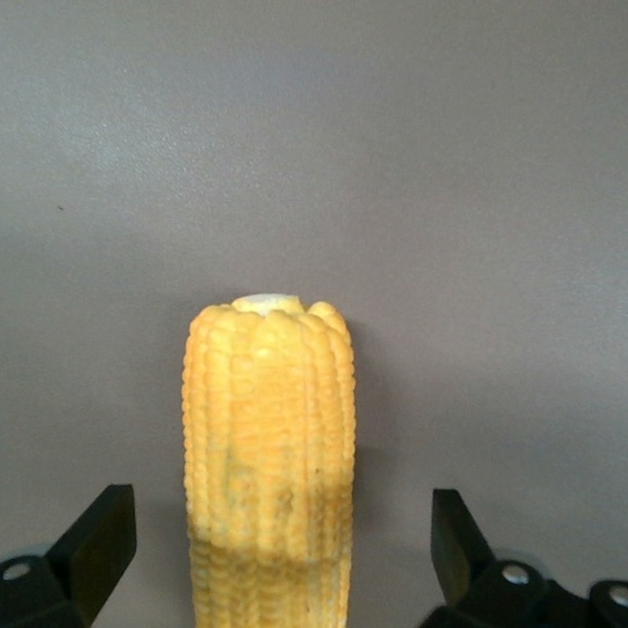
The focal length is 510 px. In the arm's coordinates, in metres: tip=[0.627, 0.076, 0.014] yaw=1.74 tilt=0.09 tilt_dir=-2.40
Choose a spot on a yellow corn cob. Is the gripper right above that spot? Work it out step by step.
Yellow corn cob: pixel (267, 391)
Where the gripper would land: (287, 500)
Gap right in the image ≈ -0.001 m
Gap up in the image ≈ 0.041 m
Image right, in the arm's axes = (cos(yaw), sin(yaw)) = (cos(1.74), sin(1.74)) = (-0.168, 0.986)
Image up, in the arm's axes = (-sin(yaw), cos(yaw)) = (-0.986, -0.168)
Move = gap right · image right + gap up · image up = -0.001 · (-0.168, 0.986) + 0.041 · (-0.986, -0.168) = (-0.040, -0.008) m
Goal = tip + move = (0.627, 0.076) + (-0.040, -0.008) = (0.587, 0.068) m
Distance to move = √((-0.040)² + (-0.008)²) = 0.041 m
Lined up (within 0.02 m)? 0.041 ≥ 0.02, so no
